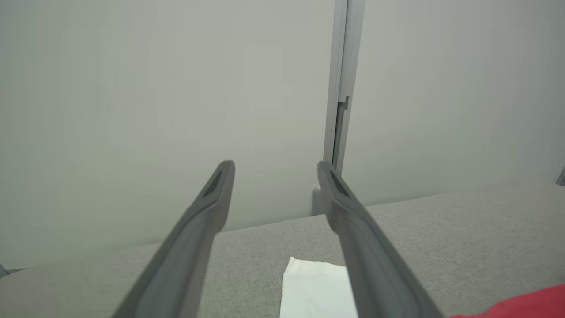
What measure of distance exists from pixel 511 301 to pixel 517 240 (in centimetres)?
12.8

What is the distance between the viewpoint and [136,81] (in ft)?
1.459

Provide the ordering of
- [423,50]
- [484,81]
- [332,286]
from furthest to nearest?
1. [484,81]
2. [423,50]
3. [332,286]

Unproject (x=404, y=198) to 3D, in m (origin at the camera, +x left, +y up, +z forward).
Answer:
(-0.411, -0.145, 0.715)

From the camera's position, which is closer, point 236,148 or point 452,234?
point 452,234

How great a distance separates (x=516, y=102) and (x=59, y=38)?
1.181m

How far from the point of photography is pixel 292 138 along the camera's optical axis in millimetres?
557

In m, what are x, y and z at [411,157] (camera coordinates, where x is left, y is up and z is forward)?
(-0.393, -0.009, 0.650)

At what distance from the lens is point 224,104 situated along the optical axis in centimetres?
49.4

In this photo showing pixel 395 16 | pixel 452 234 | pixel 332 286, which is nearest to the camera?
pixel 332 286

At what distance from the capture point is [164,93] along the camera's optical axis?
463mm

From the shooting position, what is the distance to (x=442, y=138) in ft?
2.088

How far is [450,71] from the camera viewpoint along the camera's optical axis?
55.1 cm

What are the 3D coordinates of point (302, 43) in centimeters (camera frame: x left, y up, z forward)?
(-4.4, 24.6, 46.8)

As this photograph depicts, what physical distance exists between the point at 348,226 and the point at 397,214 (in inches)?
13.64

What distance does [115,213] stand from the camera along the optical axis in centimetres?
56.2

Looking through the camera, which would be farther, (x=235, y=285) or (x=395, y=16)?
(x=395, y=16)

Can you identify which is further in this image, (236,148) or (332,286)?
(236,148)

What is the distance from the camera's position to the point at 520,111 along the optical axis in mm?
642

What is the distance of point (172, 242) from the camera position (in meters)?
0.065

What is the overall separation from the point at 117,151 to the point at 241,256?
420 millimetres

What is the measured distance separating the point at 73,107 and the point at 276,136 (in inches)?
17.76

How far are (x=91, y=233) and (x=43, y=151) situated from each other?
0.251 meters
